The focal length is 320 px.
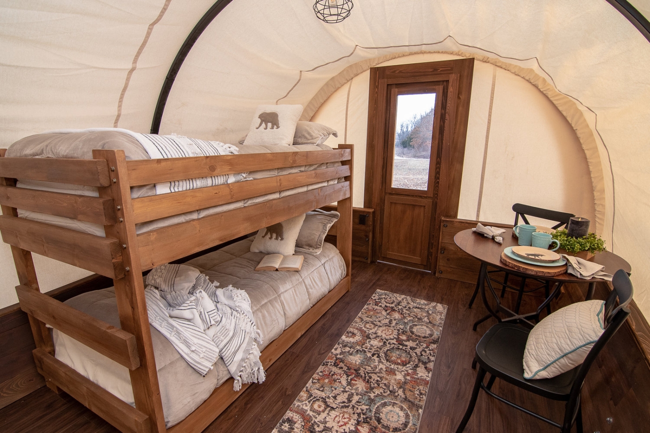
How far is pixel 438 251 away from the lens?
342 cm

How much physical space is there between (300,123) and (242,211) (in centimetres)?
131

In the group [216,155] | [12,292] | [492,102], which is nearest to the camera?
[216,155]

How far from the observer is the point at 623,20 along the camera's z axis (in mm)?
1572

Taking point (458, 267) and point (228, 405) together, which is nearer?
point (228, 405)

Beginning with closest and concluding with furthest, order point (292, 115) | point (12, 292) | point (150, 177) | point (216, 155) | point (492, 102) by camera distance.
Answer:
point (150, 177), point (216, 155), point (12, 292), point (292, 115), point (492, 102)

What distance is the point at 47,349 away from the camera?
1.80m

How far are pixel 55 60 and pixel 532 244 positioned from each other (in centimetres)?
296

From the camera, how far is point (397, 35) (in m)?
2.68

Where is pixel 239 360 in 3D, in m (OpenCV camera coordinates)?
(-0.46, 0.78, 1.71)

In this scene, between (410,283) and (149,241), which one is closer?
(149,241)

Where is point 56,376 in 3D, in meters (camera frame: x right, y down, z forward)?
(-1.48, 0.88, 1.75)

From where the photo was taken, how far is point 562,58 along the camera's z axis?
2154 mm

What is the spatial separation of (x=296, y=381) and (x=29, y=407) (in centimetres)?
147

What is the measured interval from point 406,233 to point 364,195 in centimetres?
65

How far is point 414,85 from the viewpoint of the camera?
3.29 metres

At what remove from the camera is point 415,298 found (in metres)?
2.98

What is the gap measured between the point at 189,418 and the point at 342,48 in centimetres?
299

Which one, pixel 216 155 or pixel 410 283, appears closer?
pixel 216 155

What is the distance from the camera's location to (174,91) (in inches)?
96.3

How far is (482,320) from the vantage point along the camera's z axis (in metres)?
2.43

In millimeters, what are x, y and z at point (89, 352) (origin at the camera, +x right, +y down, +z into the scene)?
(-1179, 682, 1592)

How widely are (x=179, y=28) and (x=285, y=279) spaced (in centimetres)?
183
